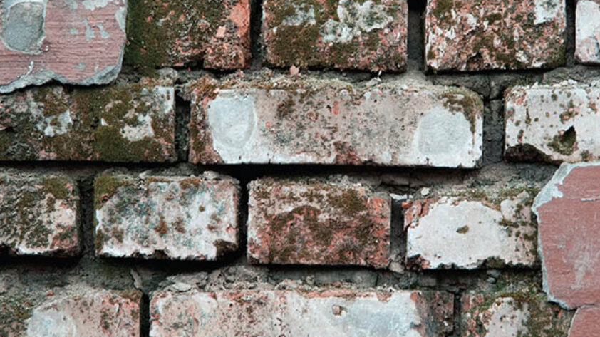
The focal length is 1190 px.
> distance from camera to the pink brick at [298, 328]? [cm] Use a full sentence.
The camera sees the pink brick at [298, 328] at a depth of 98.9 cm.
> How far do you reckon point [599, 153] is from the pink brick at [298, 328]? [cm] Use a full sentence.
The straight-line distance between point [599, 153] and the pink brick at [298, 328] is 29.0 cm.
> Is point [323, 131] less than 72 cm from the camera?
no
